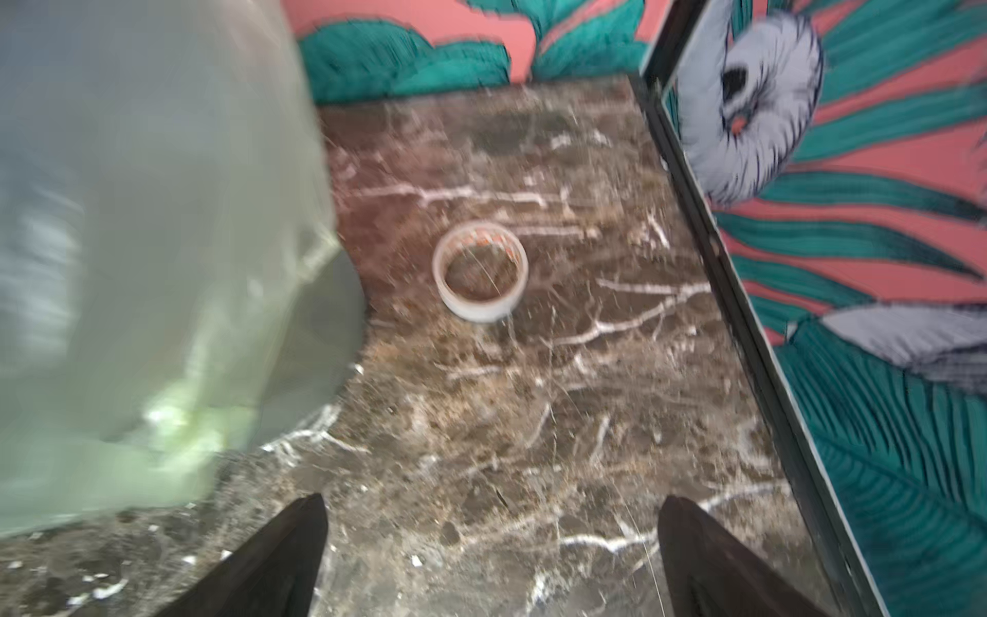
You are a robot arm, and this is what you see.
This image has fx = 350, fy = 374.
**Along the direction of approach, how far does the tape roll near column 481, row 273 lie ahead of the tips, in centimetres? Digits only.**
27.8

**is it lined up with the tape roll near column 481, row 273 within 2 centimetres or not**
No

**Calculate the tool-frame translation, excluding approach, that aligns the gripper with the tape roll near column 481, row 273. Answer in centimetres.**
left 0.4, then down 3.5

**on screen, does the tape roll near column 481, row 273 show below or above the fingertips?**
Above

